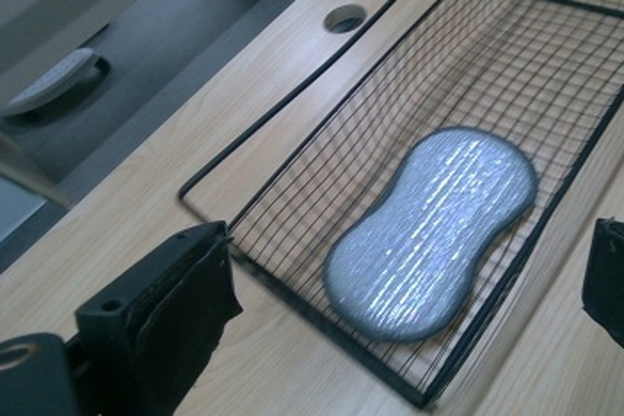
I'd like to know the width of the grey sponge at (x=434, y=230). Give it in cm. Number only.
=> 8.1
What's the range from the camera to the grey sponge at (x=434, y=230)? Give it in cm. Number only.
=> 25.9
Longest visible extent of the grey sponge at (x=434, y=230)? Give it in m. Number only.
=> 0.168
